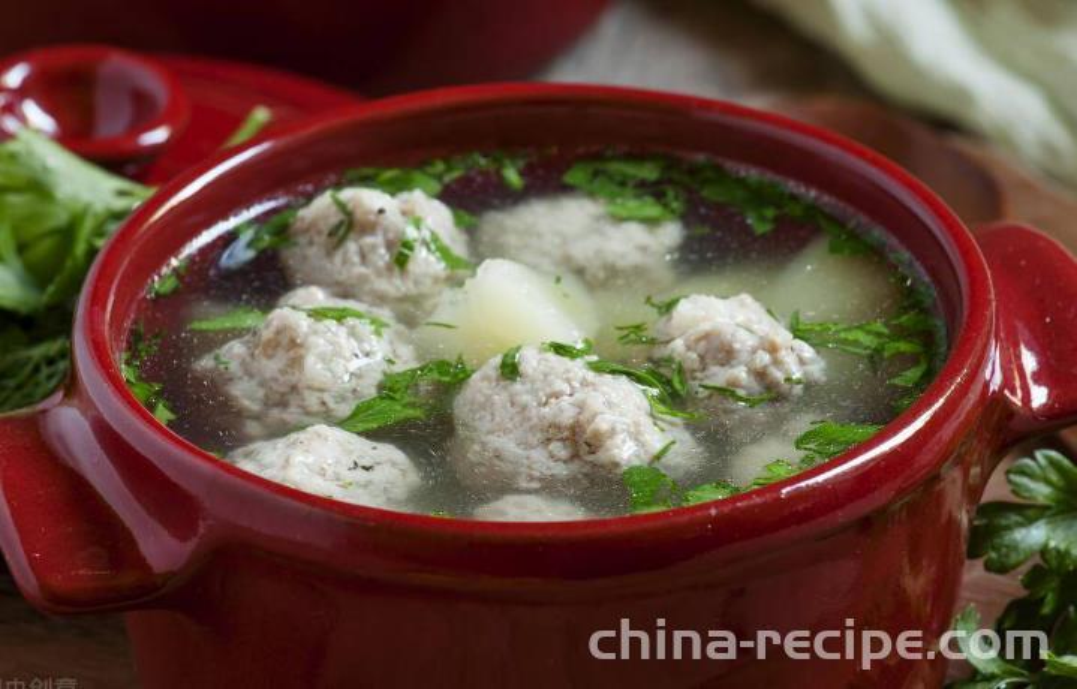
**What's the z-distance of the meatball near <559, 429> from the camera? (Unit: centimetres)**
40.6 cm

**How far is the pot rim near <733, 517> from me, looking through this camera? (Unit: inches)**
14.3 in

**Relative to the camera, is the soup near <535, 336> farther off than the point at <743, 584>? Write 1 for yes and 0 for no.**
1

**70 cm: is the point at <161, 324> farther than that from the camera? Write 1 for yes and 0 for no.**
0

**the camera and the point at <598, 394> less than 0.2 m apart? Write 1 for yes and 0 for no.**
0

